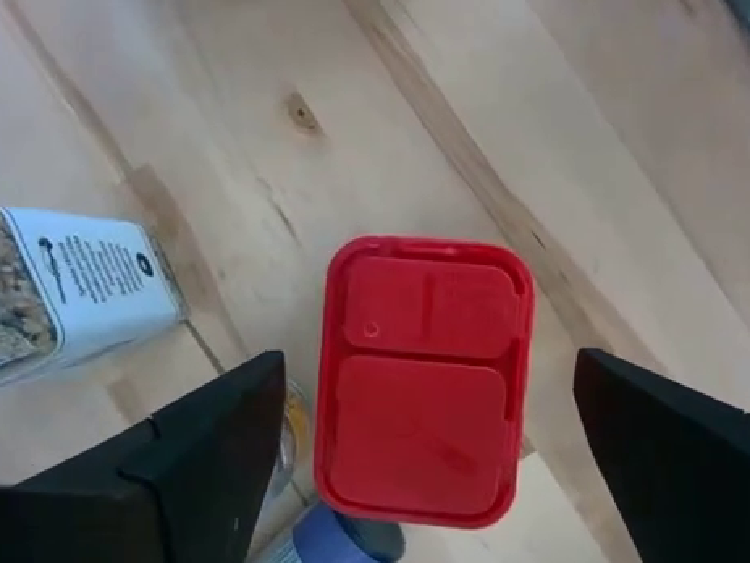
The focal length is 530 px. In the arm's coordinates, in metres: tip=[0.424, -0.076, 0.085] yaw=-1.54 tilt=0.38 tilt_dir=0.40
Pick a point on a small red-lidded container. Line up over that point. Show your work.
Small red-lidded container: at (427, 385)
Spot straight below the gripper: (446, 372)
Error right in the picture: about -0.004 m
Error up in the picture: about -0.003 m
Picture right, in the arm's axes = (cos(yaw), sin(yaw)) = (cos(-1.54), sin(-1.54)) = (0.031, -1.000)
Picture up, in the arm's axes = (-sin(yaw), cos(yaw)) = (1.000, 0.031)
Move = error right * picture right + error up * picture up = -0.004 * (0.031, -1.000) + (-0.003) * (1.000, 0.031) = (-0.003, 0.004) m
New position = tip + move = (0.424, -0.076) + (-0.003, 0.004) = (0.421, -0.072) m
Distance to move = sqrt((-0.003)^2 + 0.004^2) = 0.005 m
Lined up before the move (within 0.02 m)? 0.005 < 0.02, so yes
